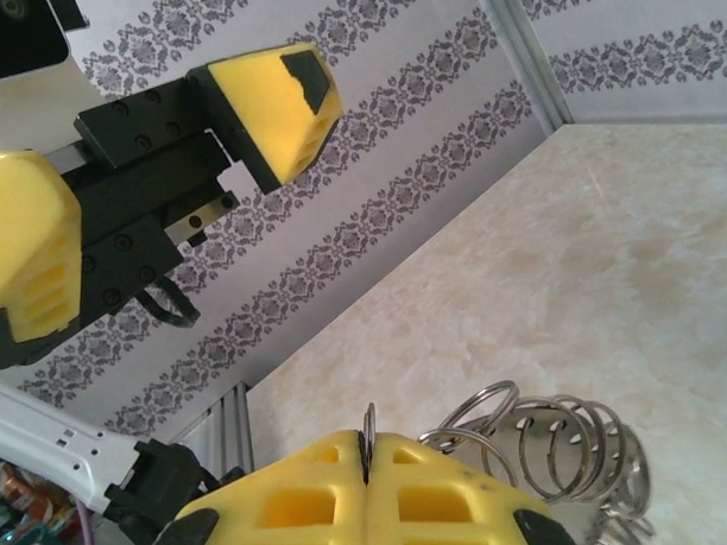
The spot at (473,103) is at a depth of 80 cm.
The distance from the camera to the spot at (670,230) is 47 cm.
The camera's distance to the spot at (335,493) comes out to 7 cm.
Relative to the camera, the spot at (615,363) sits at a depth of 39 cm.
